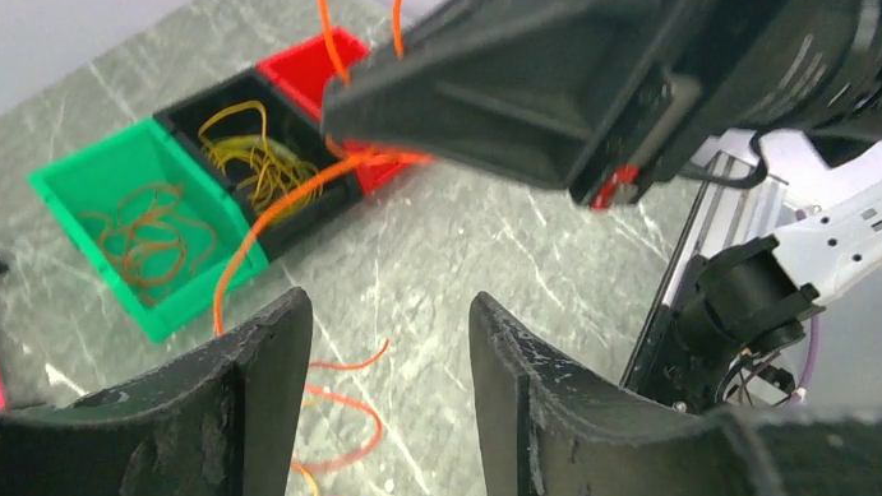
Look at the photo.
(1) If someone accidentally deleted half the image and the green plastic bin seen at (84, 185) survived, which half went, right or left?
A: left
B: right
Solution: B
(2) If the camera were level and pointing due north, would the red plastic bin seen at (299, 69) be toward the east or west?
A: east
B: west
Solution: B
